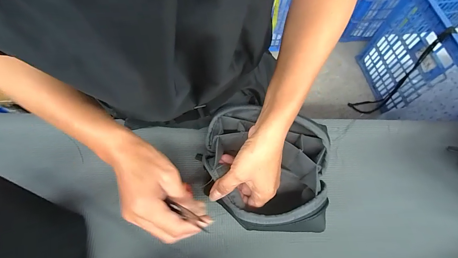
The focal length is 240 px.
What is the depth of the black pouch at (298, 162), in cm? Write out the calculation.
Edge pixels: (195, 156), (327, 157)
Actual size ≈ 17.4 cm
Size in the image = √((327 − 195)² + (157 − 156)²) = 132 px
Depth = focal length × actual size / size in the image = 240 × 17.4 / 132 = 31.6 cm
